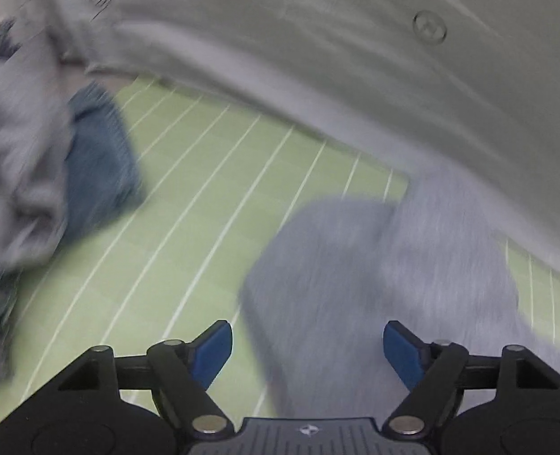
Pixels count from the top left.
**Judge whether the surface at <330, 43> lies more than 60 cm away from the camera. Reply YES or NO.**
NO

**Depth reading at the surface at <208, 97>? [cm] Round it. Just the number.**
36

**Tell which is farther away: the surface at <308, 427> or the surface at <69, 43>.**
surface at <69, 43>

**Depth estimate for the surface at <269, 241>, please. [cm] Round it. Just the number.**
26

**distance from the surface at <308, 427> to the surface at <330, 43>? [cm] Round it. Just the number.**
31

